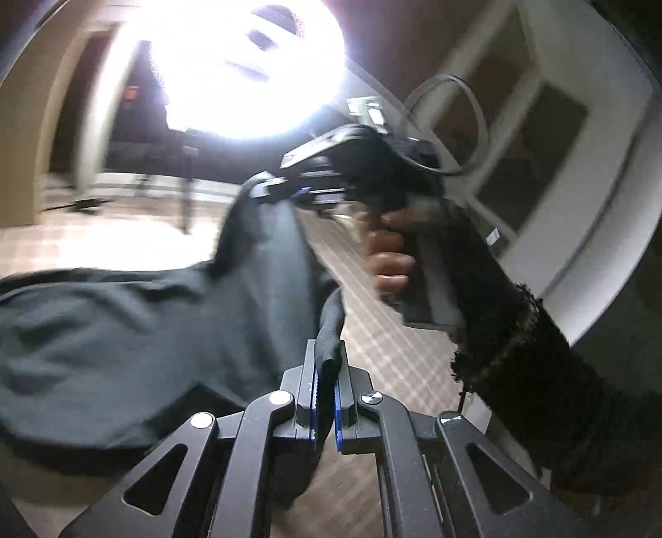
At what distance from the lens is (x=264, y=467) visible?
4.8 centimetres

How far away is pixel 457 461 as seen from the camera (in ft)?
0.145

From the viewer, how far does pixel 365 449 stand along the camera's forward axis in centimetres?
6.3

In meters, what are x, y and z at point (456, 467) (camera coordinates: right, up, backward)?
(0.031, -0.046, -0.042)

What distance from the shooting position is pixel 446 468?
0.047 metres

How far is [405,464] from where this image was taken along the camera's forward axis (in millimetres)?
46

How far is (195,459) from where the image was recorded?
4.6 centimetres

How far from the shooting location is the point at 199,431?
0.057 meters

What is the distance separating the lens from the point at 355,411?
73 mm

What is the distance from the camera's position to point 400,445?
0.175 feet
